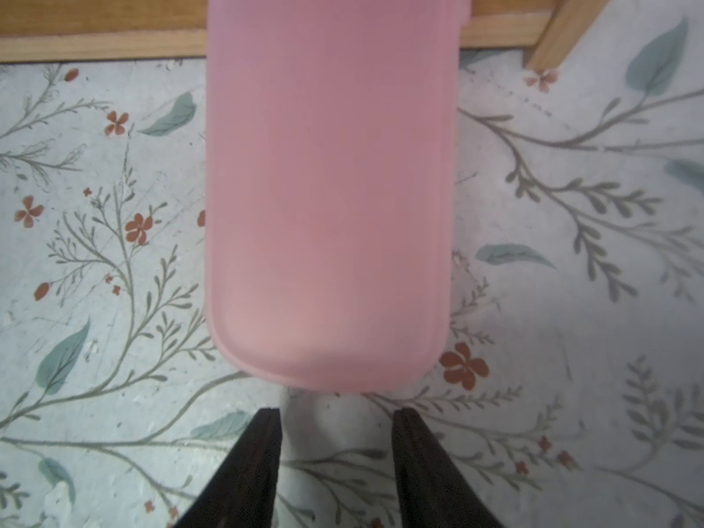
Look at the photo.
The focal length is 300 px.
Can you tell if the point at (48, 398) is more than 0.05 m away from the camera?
yes

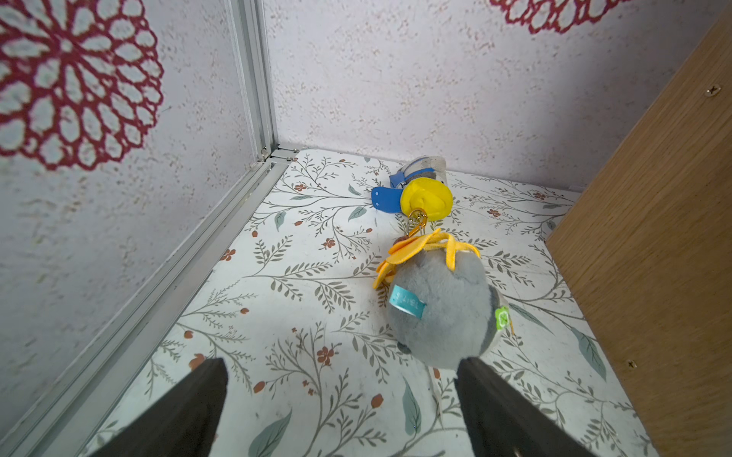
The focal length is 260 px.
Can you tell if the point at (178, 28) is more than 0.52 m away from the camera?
no

